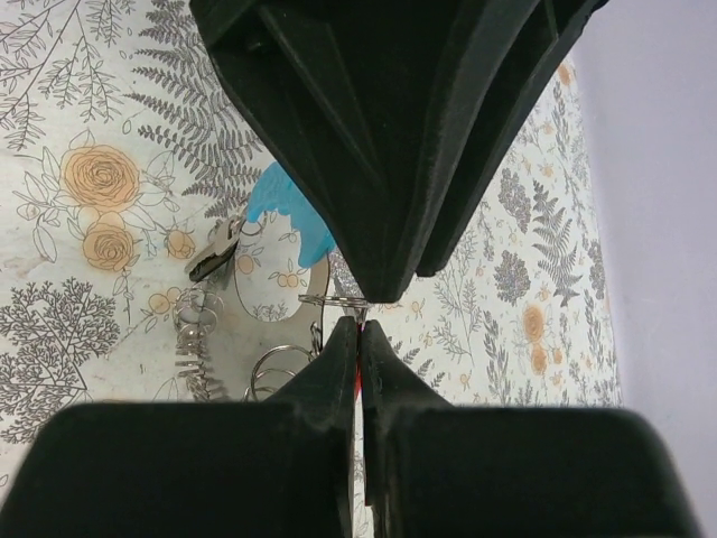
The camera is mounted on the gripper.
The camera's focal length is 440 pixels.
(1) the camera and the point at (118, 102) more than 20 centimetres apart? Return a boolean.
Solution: True
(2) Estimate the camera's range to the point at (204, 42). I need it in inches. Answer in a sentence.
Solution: The z-distance from the camera to the point at (204, 42) is 3.8 inches.
